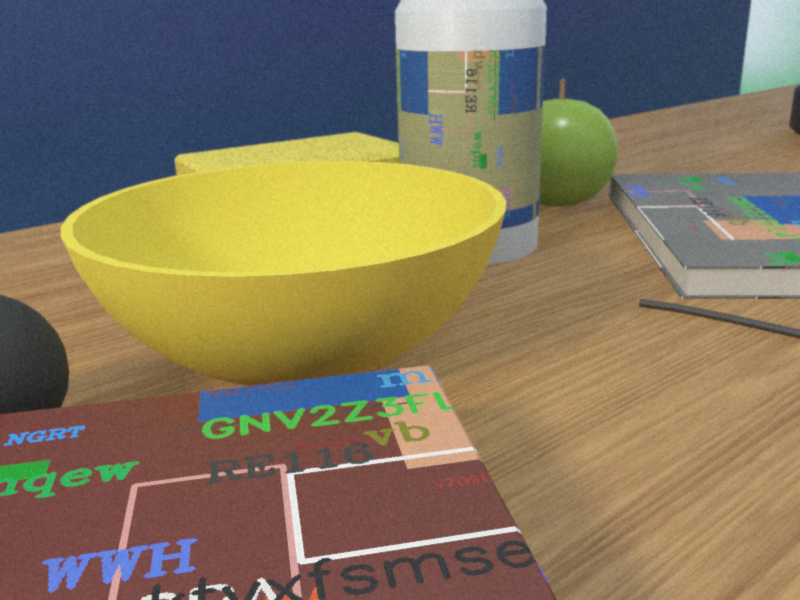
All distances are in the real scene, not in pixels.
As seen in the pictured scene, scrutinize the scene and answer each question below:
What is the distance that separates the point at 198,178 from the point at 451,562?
205 mm

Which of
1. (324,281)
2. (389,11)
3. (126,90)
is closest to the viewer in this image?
(324,281)

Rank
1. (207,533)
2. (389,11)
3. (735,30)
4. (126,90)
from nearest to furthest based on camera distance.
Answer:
(207,533)
(126,90)
(389,11)
(735,30)

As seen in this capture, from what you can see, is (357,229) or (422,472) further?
(357,229)

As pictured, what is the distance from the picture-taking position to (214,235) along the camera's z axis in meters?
0.293

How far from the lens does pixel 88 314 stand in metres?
0.295

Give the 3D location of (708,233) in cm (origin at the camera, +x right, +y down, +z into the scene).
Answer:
(12.8, -2.8, 32.5)

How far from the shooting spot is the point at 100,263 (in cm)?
19.7

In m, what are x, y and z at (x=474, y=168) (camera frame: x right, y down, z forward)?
(0.030, -0.054, 0.320)

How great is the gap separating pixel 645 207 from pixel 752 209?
47mm

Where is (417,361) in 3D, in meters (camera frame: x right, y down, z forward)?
(0.006, 0.020, 0.250)

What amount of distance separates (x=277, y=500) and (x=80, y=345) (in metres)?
0.156

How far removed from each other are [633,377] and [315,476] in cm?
12.3

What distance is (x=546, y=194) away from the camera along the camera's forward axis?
0.402 meters

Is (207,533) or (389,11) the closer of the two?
(207,533)

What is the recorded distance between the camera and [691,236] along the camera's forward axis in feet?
1.057

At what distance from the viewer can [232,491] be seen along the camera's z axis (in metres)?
0.144

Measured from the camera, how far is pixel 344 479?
0.147 meters

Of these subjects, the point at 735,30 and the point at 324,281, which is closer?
the point at 324,281

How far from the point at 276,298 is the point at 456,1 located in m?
0.169

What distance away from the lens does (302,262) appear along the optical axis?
0.300 metres

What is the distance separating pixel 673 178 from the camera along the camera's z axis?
0.419 m

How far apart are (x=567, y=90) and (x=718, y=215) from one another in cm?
66.0
